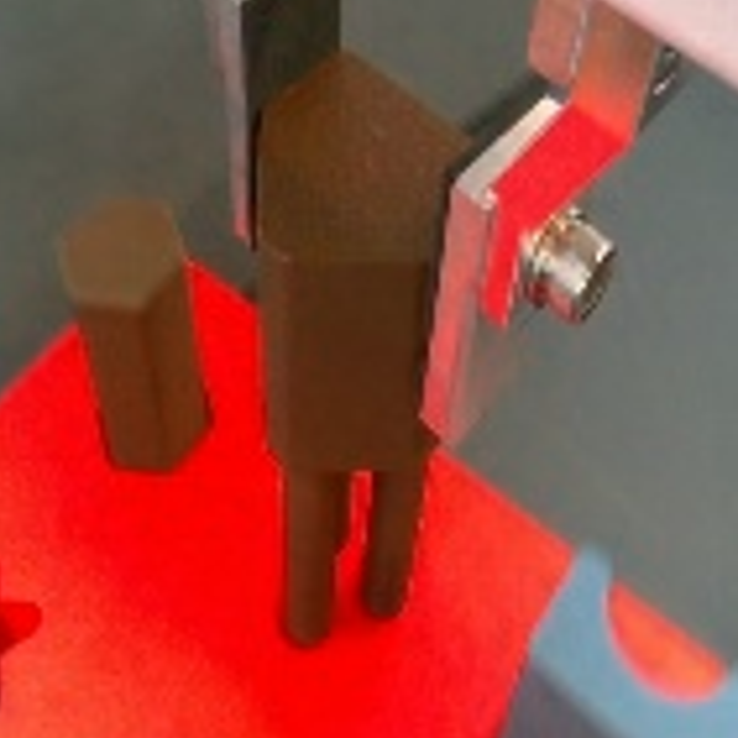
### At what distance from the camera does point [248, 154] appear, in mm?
About 141 millimetres.

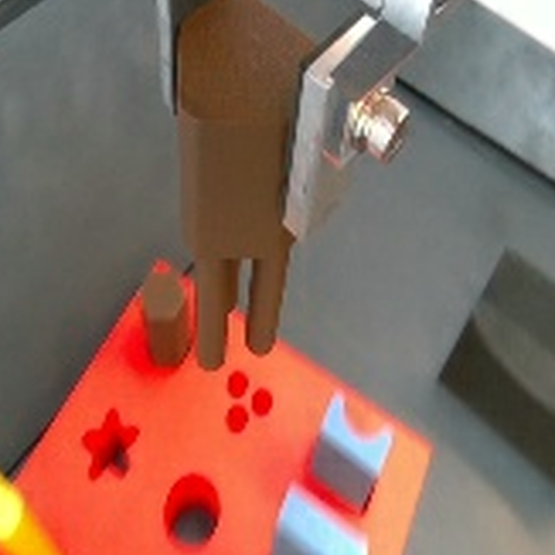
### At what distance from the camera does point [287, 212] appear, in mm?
About 139 millimetres.

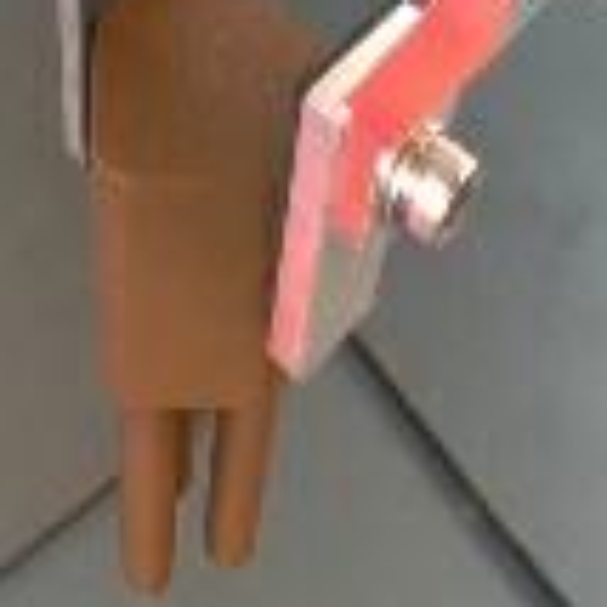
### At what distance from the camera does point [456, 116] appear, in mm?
About 412 millimetres.

